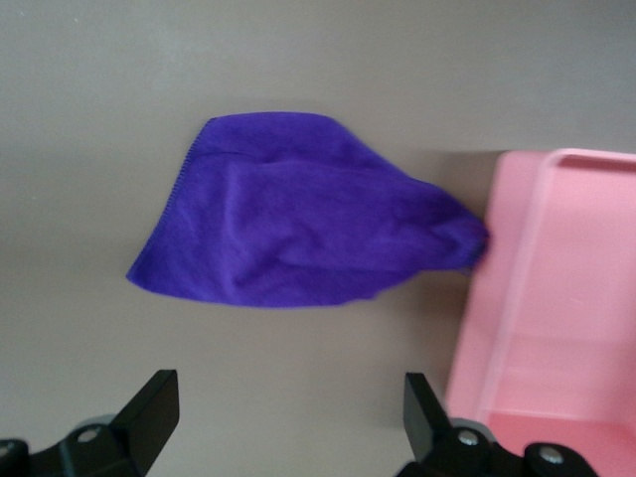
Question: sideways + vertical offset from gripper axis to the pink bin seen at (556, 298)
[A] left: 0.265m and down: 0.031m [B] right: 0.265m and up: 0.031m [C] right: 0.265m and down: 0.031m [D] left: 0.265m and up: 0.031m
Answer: [C] right: 0.265m and down: 0.031m

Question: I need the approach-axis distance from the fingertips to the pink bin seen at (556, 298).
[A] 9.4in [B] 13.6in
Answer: [A] 9.4in

